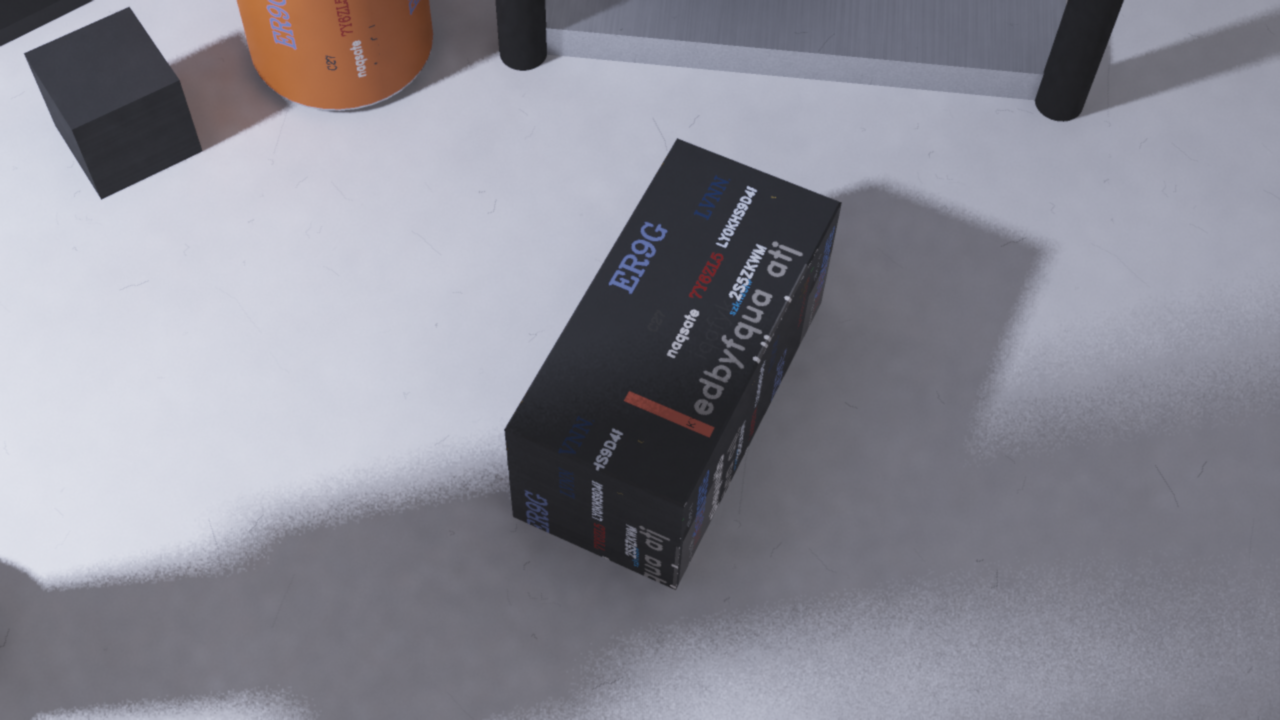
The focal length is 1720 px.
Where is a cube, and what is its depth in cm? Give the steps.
Position in the image: (115, 102)
Edge pixels: (81, 28), (151, 175)
Size in pixels = sqrt((151 - 81)^2 + (175 - 28)^2) = 163 px
Physical size: about 6.0 cm
Distance = focal length * physical size / size in pixels = 1720 * 6.0 / 163 = 63.3 cm
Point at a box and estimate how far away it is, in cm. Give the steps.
Position in the image: (670, 362)
Edge pixels: (573, 543), (761, 171)
Size in pixels = sqrt((761 - 573)^2 + (543 - 171)^2) = 417 px
Physical size: about 14.3 cm
Distance = focal length * physical size / size in pixels = 1720 * 14.3 / 417 = 59.0 cm
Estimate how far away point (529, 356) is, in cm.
62.9
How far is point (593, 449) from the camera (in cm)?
53.6
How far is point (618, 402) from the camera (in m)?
0.544
